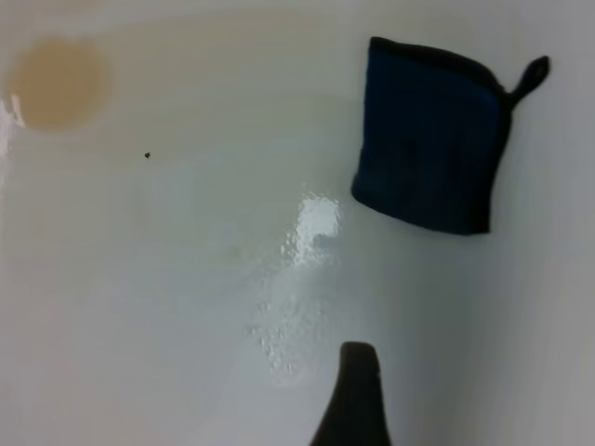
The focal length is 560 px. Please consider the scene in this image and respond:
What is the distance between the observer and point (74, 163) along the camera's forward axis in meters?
0.412

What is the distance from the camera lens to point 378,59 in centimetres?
40.4

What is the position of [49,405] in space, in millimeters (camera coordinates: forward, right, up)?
(401, -170, -125)

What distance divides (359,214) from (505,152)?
4.39 inches

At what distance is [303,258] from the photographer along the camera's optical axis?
401 millimetres

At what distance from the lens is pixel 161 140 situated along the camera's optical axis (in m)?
0.412

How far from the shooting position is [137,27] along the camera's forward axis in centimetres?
41.9

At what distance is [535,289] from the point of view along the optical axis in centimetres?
39.4

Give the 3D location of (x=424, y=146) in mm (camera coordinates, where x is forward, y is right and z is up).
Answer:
(399, 93, 57)

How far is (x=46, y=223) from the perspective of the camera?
1.344 feet

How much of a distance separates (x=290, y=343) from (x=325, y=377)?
0.034m

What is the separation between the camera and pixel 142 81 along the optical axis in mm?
416

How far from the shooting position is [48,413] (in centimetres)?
40.0

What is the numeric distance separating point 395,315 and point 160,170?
0.647 feet

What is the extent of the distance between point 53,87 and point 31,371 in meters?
0.205

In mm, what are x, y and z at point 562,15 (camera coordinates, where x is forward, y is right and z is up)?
(410, 194, 153)

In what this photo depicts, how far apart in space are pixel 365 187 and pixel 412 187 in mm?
32

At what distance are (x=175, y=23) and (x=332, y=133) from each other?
142mm
